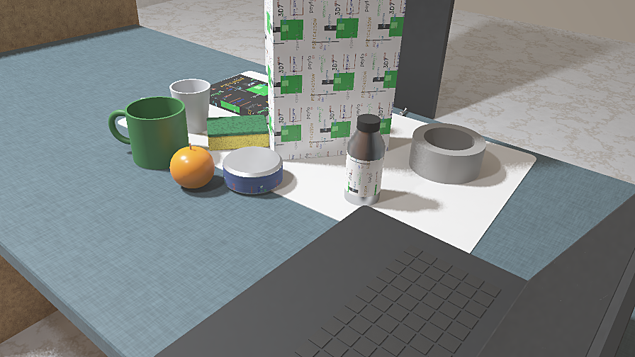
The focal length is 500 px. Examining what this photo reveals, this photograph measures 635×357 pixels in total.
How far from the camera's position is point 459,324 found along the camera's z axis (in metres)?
0.493

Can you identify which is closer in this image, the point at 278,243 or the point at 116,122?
the point at 278,243

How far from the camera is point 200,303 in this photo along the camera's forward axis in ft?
1.716

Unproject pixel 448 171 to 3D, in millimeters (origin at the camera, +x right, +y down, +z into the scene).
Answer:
(189, -10, 728)

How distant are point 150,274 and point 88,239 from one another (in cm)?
10.7

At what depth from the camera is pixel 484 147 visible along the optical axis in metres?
0.738

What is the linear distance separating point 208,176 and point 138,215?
105mm

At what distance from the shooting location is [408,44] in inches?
107.96

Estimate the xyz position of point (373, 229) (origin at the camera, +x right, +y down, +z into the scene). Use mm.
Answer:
(69, 63, 620)

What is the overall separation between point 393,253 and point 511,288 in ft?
0.430

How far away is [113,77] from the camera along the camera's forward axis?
1.062 meters

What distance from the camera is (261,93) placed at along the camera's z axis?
967 millimetres

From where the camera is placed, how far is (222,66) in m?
1.142

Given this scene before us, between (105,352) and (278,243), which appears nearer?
(105,352)

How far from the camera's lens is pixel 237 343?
0.465m

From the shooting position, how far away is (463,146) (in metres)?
0.790

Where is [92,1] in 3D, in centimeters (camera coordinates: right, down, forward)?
(-58.3, -45.8, 130.2)

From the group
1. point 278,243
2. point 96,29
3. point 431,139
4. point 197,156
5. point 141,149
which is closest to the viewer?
point 278,243

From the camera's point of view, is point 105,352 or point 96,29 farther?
point 96,29

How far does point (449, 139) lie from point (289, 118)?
259 mm

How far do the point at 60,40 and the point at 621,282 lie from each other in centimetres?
134.1

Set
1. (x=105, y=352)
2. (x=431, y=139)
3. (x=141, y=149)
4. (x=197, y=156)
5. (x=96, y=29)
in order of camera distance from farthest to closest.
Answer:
(x=96, y=29) > (x=431, y=139) > (x=141, y=149) > (x=197, y=156) > (x=105, y=352)

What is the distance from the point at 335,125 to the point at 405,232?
22.9 cm
